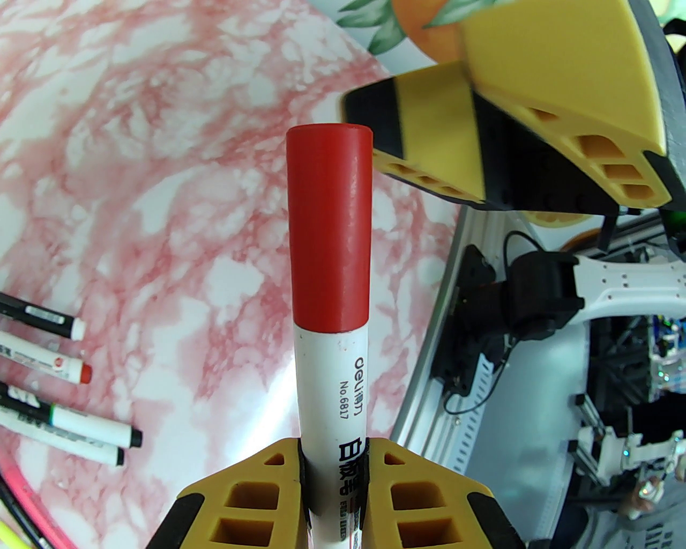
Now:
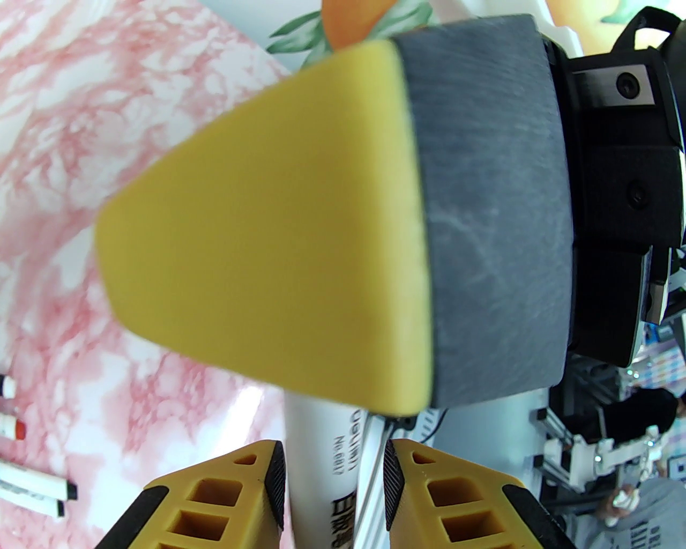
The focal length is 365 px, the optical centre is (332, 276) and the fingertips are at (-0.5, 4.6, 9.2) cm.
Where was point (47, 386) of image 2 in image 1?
[120, 329]
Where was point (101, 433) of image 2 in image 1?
[173, 378]
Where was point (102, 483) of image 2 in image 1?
[168, 430]
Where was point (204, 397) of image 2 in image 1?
[281, 345]
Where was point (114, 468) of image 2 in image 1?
[184, 414]
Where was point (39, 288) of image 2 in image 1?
[118, 232]
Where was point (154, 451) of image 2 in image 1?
[226, 398]
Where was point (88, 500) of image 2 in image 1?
[151, 448]
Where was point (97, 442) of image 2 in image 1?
[168, 387]
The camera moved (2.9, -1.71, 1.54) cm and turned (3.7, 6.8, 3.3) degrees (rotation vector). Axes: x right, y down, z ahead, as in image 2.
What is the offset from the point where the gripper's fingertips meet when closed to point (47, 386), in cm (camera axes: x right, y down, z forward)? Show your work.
Match in image 1: (120, 329)
Lens distortion: too large to triangulate
Depth ~ 17.5 cm
Right of the camera ~ -19.4 cm
Down from the camera ~ 7.5 cm
Offset = (right, down, depth) - fingertips = (-19.4, 7.5, 17.5) - (-0.5, 4.6, 9.2) = (-18.9, 2.9, 8.3) cm
Would the fingertips close on that exact spot? no
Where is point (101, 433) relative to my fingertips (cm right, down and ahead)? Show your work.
Match in image 1: (173, 378)
Lens distortion: too large to triangulate
Depth ~ 19.1 cm
Right of the camera ~ -16.0 cm
Down from the camera ~ 10.9 cm
Offset = (right, down, depth) - fingertips = (-16.0, 10.9, 19.1) - (-0.5, 4.6, 9.2) = (-15.5, 6.3, 9.9) cm
Would the fingertips close on that exact spot? no
